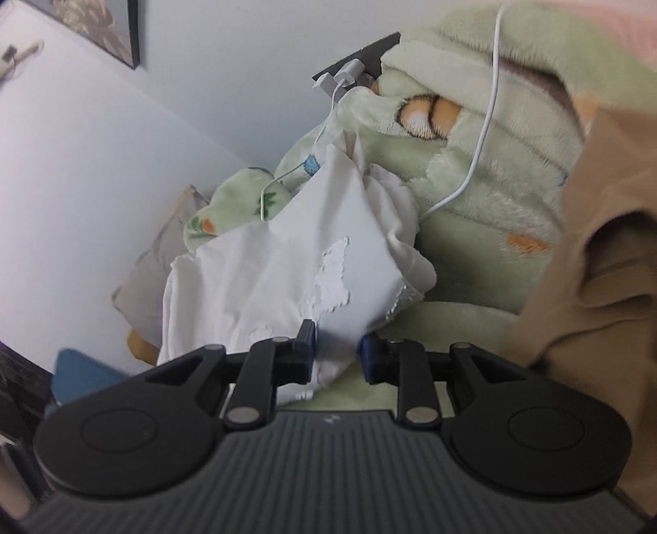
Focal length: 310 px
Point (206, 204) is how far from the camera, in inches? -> 47.9 inches
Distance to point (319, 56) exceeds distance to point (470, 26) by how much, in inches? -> 12.5 inches
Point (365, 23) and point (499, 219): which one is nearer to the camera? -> Point (499, 219)
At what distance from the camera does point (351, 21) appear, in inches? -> 14.7 inches
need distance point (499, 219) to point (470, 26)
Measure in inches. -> 6.3 inches
